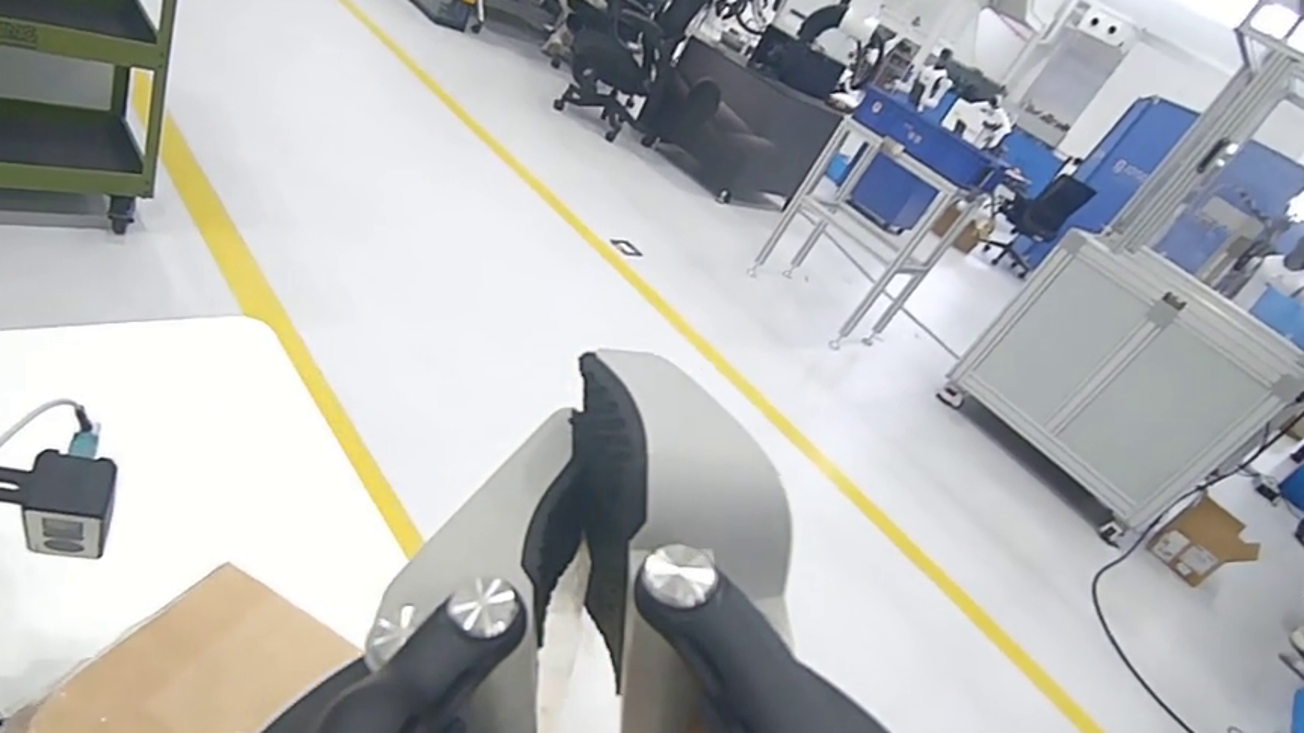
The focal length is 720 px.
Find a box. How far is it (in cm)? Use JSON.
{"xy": [1205, 537], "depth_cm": 250.0}
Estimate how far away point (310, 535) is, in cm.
59.2
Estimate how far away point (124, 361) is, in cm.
62.7
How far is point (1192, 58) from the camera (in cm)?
519.9
